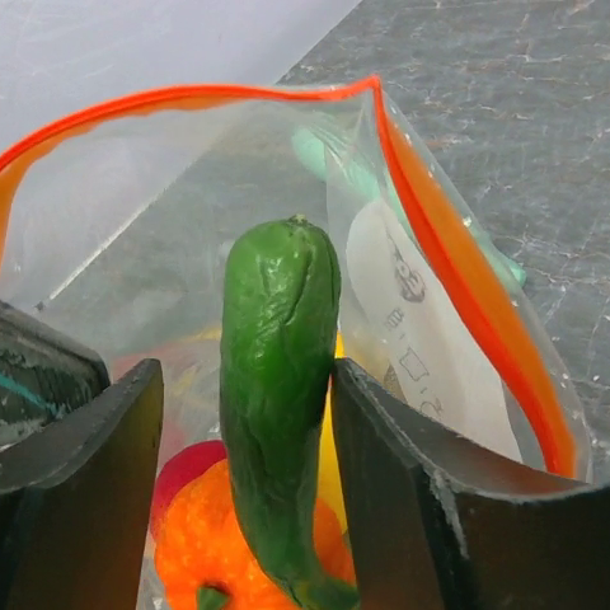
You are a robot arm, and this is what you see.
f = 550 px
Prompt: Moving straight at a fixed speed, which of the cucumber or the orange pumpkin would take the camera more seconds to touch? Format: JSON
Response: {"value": "the orange pumpkin"}

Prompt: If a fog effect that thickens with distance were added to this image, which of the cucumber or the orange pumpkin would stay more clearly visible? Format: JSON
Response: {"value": "the cucumber"}

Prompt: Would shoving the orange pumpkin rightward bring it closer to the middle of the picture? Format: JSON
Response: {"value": "yes"}

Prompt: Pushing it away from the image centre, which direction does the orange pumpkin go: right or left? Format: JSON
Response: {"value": "left"}

